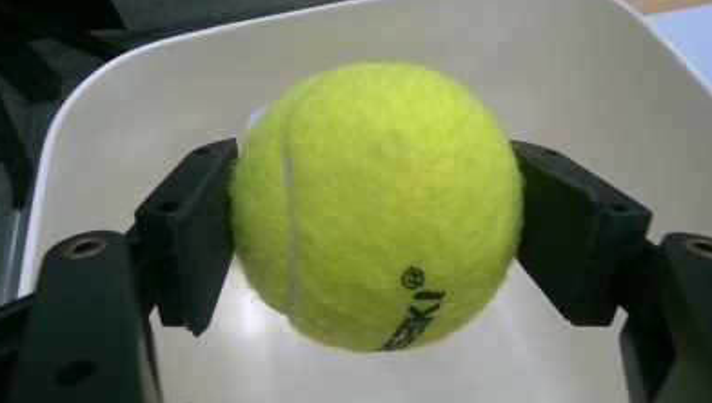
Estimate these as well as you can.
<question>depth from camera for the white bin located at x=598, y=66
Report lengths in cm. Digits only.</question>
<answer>13.6</answer>
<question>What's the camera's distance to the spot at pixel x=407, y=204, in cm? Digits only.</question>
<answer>7.7</answer>
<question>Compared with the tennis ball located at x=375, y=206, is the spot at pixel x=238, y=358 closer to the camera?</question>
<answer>No.</answer>
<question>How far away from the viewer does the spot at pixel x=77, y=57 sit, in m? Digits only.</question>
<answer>1.227</answer>
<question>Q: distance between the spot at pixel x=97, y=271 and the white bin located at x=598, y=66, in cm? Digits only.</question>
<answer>15.7</answer>
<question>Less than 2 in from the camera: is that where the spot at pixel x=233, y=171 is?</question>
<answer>No.</answer>
